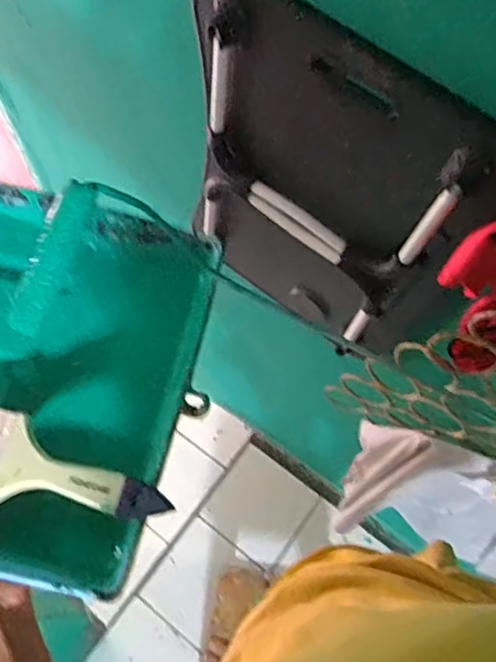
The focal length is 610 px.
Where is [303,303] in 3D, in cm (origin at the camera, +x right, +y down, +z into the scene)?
(9.3, -4.7, 102.4)

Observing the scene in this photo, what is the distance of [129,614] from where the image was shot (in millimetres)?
2049

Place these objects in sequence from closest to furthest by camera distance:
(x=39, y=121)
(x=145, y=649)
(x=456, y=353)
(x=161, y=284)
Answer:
(x=161, y=284)
(x=456, y=353)
(x=39, y=121)
(x=145, y=649)

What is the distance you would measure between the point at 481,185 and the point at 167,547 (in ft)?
6.053

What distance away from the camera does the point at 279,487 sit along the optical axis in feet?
7.147

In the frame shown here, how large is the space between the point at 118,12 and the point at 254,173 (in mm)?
286

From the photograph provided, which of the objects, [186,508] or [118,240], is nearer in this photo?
[118,240]

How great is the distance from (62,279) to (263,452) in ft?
5.756

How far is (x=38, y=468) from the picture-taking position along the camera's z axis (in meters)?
0.461

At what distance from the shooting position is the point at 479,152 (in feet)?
1.796

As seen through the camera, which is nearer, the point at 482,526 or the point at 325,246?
the point at 325,246

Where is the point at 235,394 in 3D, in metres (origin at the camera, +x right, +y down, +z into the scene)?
(-0.038, 0.193, 1.903)

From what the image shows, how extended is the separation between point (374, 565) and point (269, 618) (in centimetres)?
9.5

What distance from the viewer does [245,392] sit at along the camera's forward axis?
1838mm

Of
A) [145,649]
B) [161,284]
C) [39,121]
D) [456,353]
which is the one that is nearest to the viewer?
[161,284]

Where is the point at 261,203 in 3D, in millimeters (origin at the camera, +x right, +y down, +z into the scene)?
(18, -174, 825)

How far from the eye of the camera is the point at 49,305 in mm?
535

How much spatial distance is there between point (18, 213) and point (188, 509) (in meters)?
1.785

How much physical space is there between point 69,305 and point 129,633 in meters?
1.803

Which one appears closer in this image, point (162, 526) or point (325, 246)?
point (325, 246)

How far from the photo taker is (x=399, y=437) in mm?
1069

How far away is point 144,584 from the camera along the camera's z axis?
208.1 centimetres

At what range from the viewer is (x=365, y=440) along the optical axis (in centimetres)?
119.1
